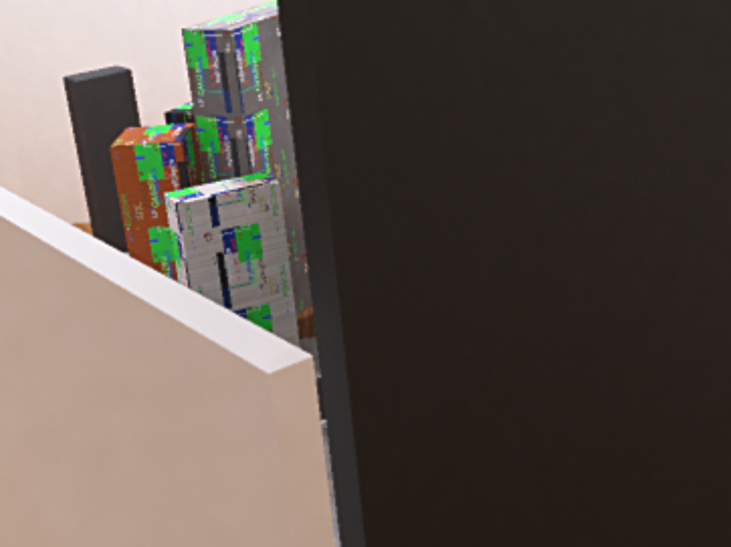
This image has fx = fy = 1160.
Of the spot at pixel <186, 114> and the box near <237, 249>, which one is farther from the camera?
spot at pixel <186, 114>
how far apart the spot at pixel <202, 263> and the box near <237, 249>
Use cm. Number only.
3
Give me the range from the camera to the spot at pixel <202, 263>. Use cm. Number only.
103
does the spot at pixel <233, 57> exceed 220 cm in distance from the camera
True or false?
False.
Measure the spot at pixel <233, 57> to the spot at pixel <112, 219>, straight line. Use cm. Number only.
160
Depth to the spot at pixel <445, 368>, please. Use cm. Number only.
49
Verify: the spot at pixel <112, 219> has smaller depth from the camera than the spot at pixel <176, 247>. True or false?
False.
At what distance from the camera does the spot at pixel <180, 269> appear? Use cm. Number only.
105
